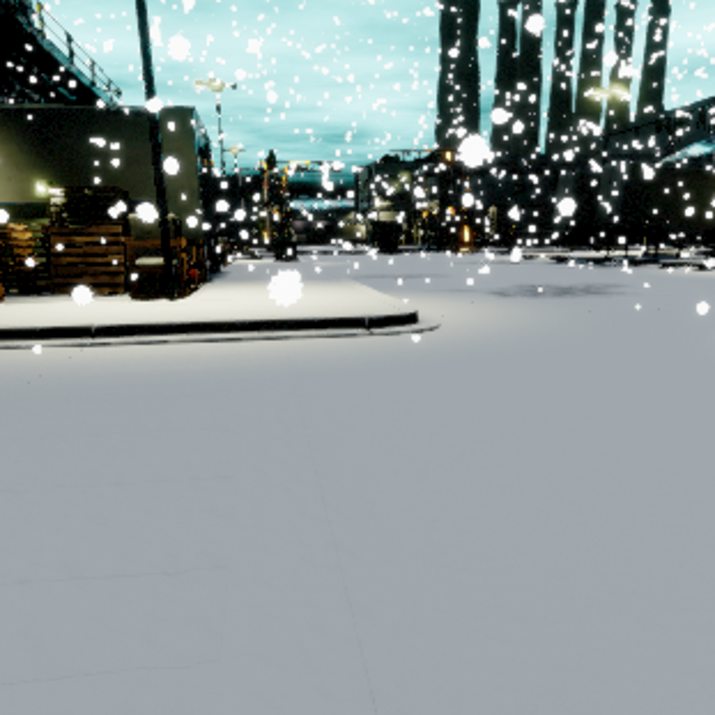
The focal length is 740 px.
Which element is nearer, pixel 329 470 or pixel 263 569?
pixel 263 569

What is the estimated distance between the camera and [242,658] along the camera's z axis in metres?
2.52

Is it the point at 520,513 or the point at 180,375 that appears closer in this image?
the point at 520,513

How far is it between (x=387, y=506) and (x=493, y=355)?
5890mm

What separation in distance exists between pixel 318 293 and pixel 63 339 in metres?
7.40

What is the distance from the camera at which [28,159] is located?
23267 mm

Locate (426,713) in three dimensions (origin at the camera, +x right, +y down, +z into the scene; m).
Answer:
(0.22, 1.14, 2.17)

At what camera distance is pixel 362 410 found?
6611mm

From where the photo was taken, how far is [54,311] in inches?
571

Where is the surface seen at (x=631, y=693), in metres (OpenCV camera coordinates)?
(0.91, 1.11, 2.26)

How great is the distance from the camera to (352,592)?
9.90 ft

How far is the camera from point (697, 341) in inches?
417

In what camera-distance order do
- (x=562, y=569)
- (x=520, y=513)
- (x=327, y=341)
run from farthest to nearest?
(x=327, y=341)
(x=520, y=513)
(x=562, y=569)

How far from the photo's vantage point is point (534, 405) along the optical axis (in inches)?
260

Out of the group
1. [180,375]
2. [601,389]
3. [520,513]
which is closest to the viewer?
[520,513]

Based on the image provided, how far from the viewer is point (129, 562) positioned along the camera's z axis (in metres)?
3.41

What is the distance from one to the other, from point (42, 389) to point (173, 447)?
10.6ft

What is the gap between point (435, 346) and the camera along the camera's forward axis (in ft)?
35.1

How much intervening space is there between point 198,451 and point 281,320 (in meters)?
6.88

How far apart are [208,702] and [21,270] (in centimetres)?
2202

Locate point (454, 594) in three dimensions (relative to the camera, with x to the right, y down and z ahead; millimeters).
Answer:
(413, 1014, 2998)

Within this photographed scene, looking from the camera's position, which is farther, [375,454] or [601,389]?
[601,389]

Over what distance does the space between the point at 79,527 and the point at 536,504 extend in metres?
2.51
